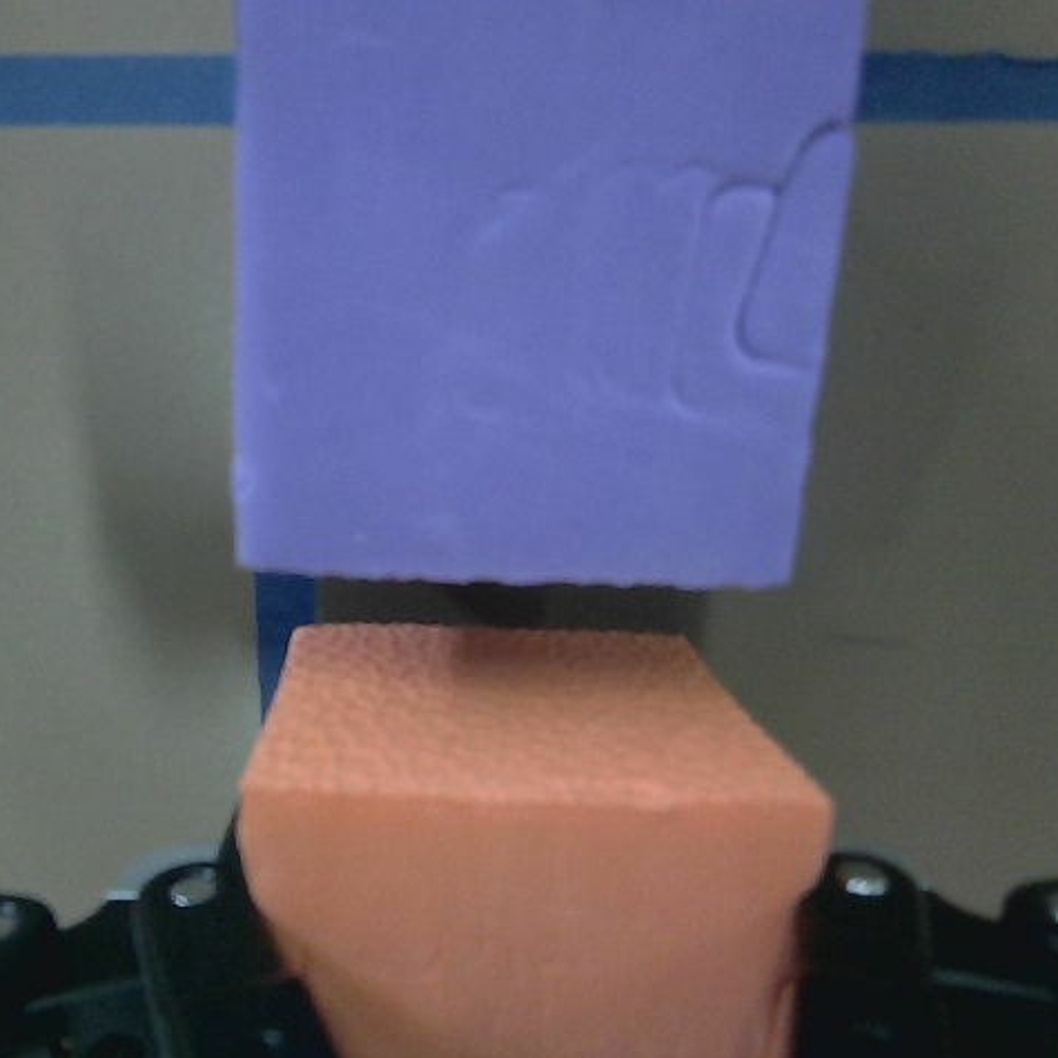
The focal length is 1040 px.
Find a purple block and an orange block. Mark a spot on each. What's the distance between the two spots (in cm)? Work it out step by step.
Purple block: at (549, 292), depth: about 10.2 cm
Orange block: at (524, 782), depth: about 10.8 cm
Gap across the image: about 4.9 cm
Depth gap = 10.8 - 10.2 = 0.6 cm
Total distance = sqrt(gap across the image^2 + depth gap^2) = sqrt(4.9^2 + 0.6^2) = 4.9 cm
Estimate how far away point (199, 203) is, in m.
0.160
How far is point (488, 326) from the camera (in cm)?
10.3
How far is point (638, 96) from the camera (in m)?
0.098
